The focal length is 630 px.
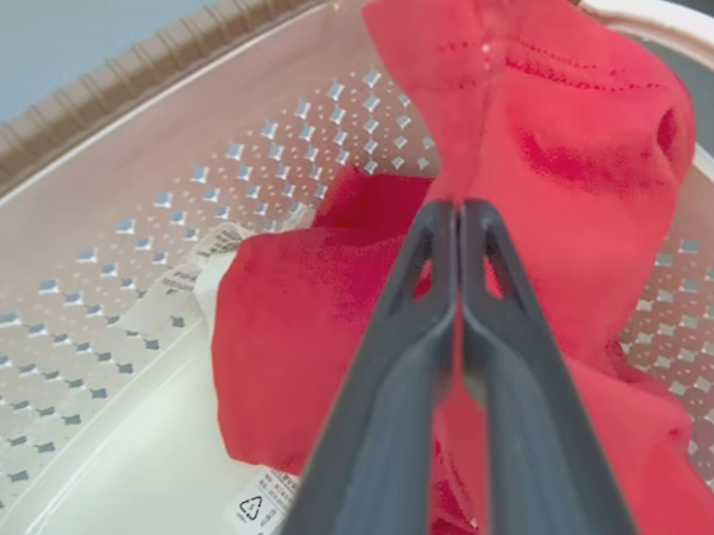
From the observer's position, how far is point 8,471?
22.6cm

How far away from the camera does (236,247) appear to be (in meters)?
0.23

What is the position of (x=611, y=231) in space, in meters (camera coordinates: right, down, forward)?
(0.056, -0.008, 0.132)

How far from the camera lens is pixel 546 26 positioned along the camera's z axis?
0.13 metres

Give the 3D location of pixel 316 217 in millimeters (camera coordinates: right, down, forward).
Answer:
(-15, -20, 242)

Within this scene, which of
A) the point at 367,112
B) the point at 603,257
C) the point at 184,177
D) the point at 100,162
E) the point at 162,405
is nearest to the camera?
the point at 603,257

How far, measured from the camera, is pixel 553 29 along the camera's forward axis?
13.0cm

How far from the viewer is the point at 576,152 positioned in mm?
129

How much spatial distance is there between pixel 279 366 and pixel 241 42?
0.315ft

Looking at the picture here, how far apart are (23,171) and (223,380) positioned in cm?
9.0

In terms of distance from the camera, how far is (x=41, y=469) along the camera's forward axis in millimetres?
243

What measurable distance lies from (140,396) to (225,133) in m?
0.13

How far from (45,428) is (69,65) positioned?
16.4 centimetres

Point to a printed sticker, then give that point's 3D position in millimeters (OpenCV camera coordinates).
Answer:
[253, 510], at (-39, 91, 254)

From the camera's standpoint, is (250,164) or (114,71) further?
(250,164)

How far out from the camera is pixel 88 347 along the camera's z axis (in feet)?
0.71

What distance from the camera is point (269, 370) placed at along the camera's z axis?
0.20 meters

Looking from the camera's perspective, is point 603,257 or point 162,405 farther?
point 162,405
